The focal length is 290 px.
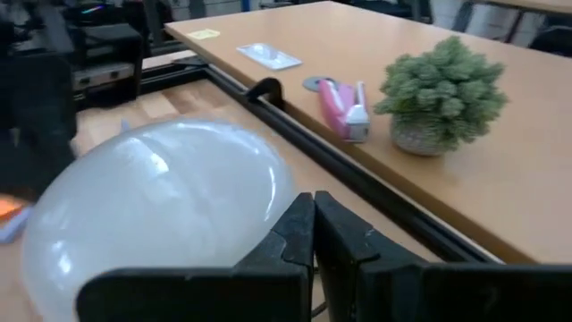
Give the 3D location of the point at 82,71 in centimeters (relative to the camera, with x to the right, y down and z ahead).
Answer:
(-11.8, -5.1, 17.0)

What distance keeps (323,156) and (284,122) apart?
0.09m

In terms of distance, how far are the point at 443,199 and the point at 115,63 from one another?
1.144ft

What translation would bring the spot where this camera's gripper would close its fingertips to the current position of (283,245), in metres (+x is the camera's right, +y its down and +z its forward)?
(-0.010, 0.001, -0.043)

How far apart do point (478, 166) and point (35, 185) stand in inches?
17.67

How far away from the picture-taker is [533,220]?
0.31m

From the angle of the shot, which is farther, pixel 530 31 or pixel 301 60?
pixel 530 31

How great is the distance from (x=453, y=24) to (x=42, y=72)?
2381 millimetres

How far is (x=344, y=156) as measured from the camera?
1.181 ft

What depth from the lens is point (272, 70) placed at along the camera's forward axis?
0.63 m

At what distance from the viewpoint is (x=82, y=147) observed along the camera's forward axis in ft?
1.31

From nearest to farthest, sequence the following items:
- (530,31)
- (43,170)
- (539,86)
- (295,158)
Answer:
(43,170) < (295,158) < (539,86) < (530,31)

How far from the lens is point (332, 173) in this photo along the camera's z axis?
0.36m

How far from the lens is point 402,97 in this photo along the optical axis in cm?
33.5

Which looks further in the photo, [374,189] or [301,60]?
[301,60]

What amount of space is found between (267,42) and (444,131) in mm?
584

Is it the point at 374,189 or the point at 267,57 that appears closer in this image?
the point at 374,189

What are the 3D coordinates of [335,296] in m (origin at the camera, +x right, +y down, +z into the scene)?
(0.014, 0.037, 0.078)

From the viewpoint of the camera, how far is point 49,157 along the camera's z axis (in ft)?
0.43

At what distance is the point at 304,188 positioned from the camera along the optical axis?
1.128ft

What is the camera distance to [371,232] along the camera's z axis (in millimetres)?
72

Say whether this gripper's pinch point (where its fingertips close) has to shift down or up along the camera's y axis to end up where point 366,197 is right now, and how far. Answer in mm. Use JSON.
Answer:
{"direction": "down", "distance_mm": 24}

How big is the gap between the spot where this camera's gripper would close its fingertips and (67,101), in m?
0.13

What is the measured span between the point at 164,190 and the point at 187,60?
1.816 ft

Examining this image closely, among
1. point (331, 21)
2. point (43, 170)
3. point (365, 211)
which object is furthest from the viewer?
point (331, 21)

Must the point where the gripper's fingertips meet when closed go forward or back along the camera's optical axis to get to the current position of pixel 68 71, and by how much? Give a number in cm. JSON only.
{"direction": "forward", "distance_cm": 4.0}

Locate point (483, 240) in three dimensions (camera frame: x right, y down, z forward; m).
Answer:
(0.210, 0.085, 0.303)
